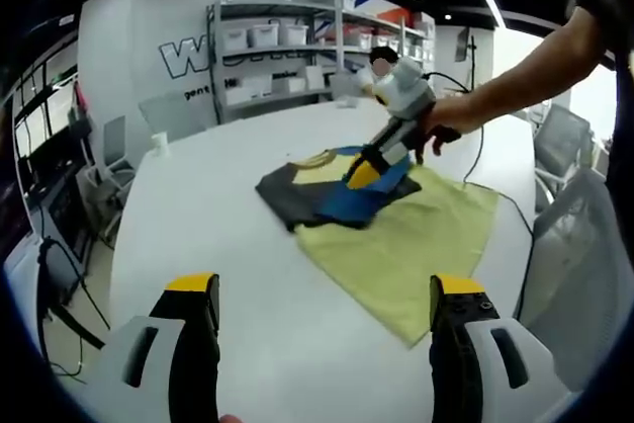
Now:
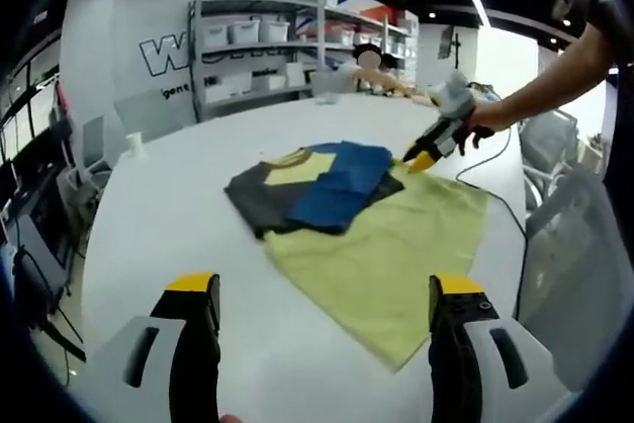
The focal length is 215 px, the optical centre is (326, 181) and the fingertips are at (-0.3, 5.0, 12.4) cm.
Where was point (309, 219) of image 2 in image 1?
[336, 214]
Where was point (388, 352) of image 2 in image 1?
[404, 331]
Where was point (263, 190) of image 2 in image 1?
[292, 189]
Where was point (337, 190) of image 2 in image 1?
[360, 190]
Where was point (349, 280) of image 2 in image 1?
[372, 268]
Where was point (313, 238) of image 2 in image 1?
[340, 231]
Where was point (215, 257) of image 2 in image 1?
[247, 249]
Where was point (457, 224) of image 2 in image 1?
[468, 222]
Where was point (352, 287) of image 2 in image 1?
[374, 274]
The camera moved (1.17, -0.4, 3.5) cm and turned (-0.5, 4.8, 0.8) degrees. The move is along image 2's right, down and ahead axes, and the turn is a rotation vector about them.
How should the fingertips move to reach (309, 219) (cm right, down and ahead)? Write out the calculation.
In image 1: (336, 214)
Lens distortion: small
With the camera's turn undone = (336, 214) rotated by (0.5, -4.8, -0.8) degrees = (318, 212)
Disparity in x = 318 − 309 = 9 px, too small to triangulate
Depth by eye ≈ 29.8 cm
Right of the camera = (x − centre x) × depth ÷ focal length = (309 − 326) × 29.8 ÷ 215 = -2.4 cm
Down from the camera = (y − centre y) × depth ÷ focal length = (219 − 181) × 29.8 ÷ 215 = 5.3 cm
Offset = (right, down, depth) − fingertips = (-2.4, 5.3, 29.8) − (-0.3, 5.0, 12.4) = (-2.1, 0.3, 17.4) cm
If I closed now, would that point be between the fingertips? no
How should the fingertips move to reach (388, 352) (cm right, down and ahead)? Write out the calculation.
In image 1: (404, 331)
Lens distortion: too large to triangulate
Depth by eye ≈ 14.4 cm
Right of the camera ≈ 5.7 cm
Down from the camera ≈ 15.5 cm
Offset = (right, down, depth) − fingertips = (5.7, 15.5, 14.4) − (-0.3, 5.0, 12.4) = (6.0, 10.5, 2.0) cm
If I closed now, would that point be between the fingertips? no
